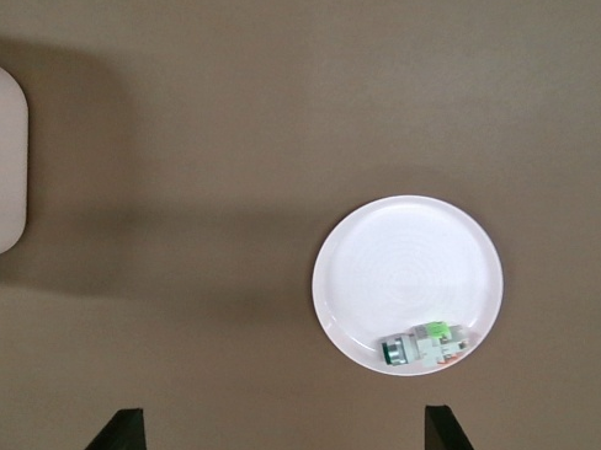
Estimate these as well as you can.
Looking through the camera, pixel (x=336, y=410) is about 51.2 centimetres away.
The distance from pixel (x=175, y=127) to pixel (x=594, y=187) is 41.1 centimetres.
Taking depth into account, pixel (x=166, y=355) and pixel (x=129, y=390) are 6.4 centimetres apart.
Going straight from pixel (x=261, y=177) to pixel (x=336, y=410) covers 26.3 centimetres.
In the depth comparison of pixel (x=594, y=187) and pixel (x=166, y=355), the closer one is pixel (x=594, y=187).
